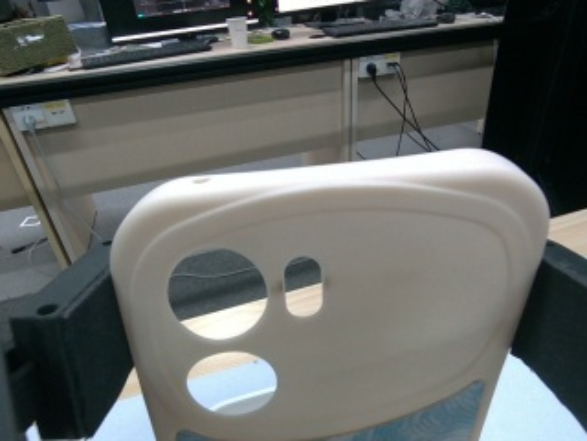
The estimated depth of the cream phone case at (397,267) from the camera is 7.5 centimeters.
The photo places the basket at (15,41) at a depth of 129.6 centimeters.
The camera sees point (270,236) at a depth of 7.0 centimeters.
From where the picture was taken, point (182,61) is about 94.6 centimeters away.
Measured point to point, the cream phone case at (397,267) and the basket at (15,41) are 165.4 centimeters apart.
The photo places point (560,180) at a depth of 133.7 centimeters.
